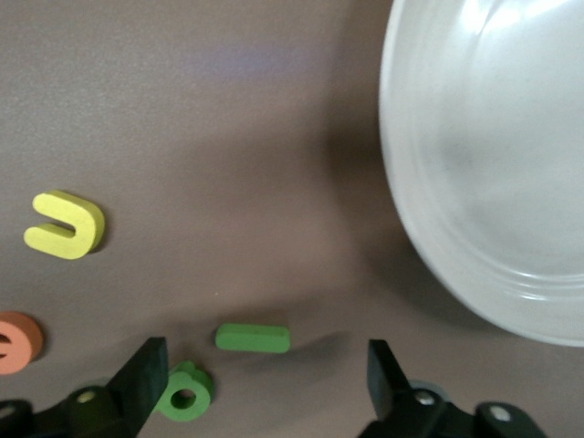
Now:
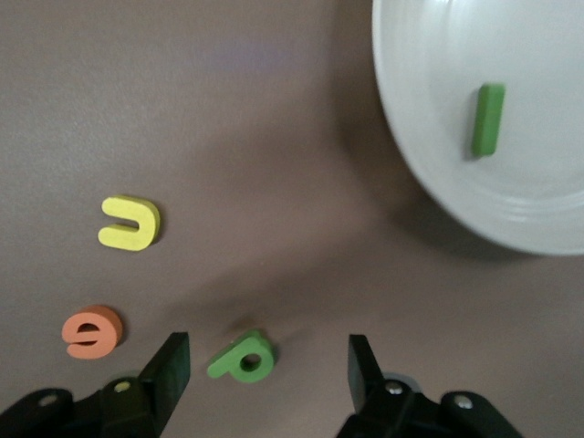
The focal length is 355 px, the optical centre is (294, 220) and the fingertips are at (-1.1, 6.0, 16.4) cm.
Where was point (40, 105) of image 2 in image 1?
out of view
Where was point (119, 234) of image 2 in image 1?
[49, 236]
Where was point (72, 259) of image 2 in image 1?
out of view
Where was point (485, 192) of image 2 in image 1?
[481, 256]
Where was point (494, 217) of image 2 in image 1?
[486, 288]
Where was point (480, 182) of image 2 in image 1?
[478, 244]
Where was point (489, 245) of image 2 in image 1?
[474, 312]
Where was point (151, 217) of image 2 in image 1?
[91, 224]
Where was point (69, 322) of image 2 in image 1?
out of view
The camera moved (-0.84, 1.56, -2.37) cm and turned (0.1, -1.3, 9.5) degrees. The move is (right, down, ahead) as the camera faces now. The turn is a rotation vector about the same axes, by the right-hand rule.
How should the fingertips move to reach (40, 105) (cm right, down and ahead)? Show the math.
Same point in image 1: out of view, so can't triangulate
Depth ≈ 15.2 cm
Right of the camera = (x - centre x) × depth / focal length = (40 - 294) × 15.2 / 355 = -10.9 cm
Down from the camera = (y - centre y) × depth / focal length = (105 - 220) × 15.2 / 355 = -4.9 cm
From the fingertips = (right, down, depth) - fingertips = (-10.9, -4.9, 15.2) - (-1.1, 6.0, 16.4) = (-9.8, -10.9, -1.2) cm
Between the fingers? no
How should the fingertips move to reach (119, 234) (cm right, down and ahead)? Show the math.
Same point in image 1: (49, 236)
Lens distortion: small
Corrected for the turn = (49, 236) rotated by (-0.1, 1.3, -9.5) degrees = (67, 275)
Shift in x = 67 - 119 = -52 px
Pixels from centre = 67 - 294 = -227 px
Depth = (focal length × move right - pixels from centre × move ahead) / shift = (355 × (-0.84) - (-227) × (-2.37)) / (-52) = (-298.2 - 537.99) / (-52) = -836.19 / (-52) = 16.1 cm
Right of the camera = (x - centre x) × depth / focal length = (119 - 294) × 16.1 / 355 = -7.9 cm
Down from the camera = (y - centre y) × depth / focal length = (234 - 220) × 16.1 / 355 = 0.6 cm
From the fingertips = (right, down, depth) - fingertips = (-7.9, 0.6, 16.1) - (-1.1, 6.0, 16.4) = (-6.8, -5.4, -0.3) cm
Between the fingers? no
